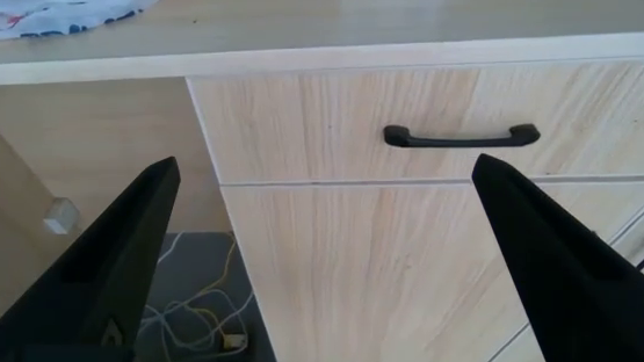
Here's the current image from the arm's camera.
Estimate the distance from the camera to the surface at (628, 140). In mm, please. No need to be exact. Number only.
379
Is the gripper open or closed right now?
It's open.
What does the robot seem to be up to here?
It seems to be approaching a wooden cabinet, perhaps to pull on its black handle.
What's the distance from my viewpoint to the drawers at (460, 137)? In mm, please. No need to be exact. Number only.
357
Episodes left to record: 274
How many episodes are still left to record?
274 episodes
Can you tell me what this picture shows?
Two black gripper fingers face a light wood-grain cabinet with a black handle, with a patterned cloth on the surface above and some loose cables on the dark floor to the left.
